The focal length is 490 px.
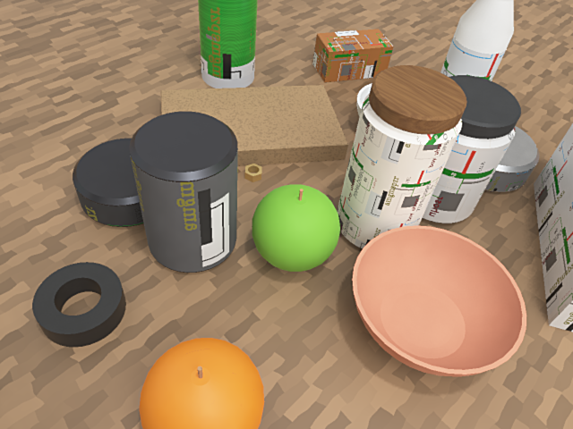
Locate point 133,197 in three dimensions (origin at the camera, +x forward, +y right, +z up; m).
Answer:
(0.397, -0.125, 0.014)

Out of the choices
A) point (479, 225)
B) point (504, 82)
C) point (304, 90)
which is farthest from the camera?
point (504, 82)

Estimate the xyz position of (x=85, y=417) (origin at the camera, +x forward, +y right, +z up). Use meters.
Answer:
(0.312, -0.129, -0.131)

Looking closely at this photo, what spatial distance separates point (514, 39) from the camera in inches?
28.35

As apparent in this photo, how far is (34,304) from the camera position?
1.120 feet

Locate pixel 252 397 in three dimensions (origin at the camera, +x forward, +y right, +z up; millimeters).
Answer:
(275, -19, -104)

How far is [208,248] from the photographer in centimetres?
37.1

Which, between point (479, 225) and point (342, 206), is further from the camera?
point (479, 225)

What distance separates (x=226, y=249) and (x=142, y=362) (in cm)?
10.5

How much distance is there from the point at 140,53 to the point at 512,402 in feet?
1.799

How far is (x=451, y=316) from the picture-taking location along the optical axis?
15.02 inches

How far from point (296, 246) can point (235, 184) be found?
0.210 feet

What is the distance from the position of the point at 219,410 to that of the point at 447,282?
221 mm

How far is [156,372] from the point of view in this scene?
10.88 inches

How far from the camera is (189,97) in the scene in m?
0.518

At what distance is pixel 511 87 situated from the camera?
2.064 ft

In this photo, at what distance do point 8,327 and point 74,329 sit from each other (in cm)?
5.8

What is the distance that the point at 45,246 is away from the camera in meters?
0.399

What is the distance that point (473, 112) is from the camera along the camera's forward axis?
37.8 cm

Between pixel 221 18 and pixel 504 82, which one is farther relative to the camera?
pixel 504 82

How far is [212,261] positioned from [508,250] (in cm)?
26.4

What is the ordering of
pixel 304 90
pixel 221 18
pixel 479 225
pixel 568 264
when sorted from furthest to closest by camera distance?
pixel 304 90
pixel 221 18
pixel 479 225
pixel 568 264
